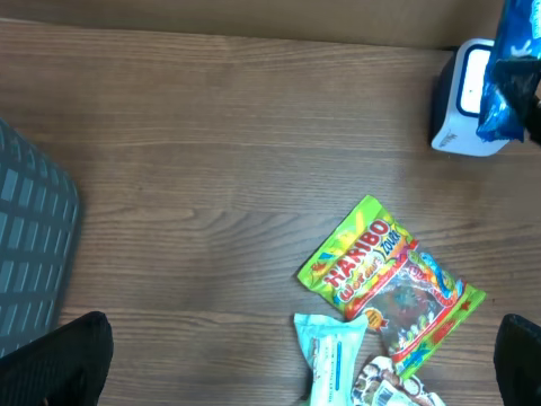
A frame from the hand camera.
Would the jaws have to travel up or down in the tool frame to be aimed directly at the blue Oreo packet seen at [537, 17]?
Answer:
In the gripper's own frame, the vertical direction toward the blue Oreo packet seen at [537, 17] is up.
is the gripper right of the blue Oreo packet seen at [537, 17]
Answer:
no
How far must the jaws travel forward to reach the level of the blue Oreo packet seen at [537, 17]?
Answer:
The forward offset of the blue Oreo packet seen at [537, 17] from the gripper's fingertips along the tool axis is 29 centimeters.
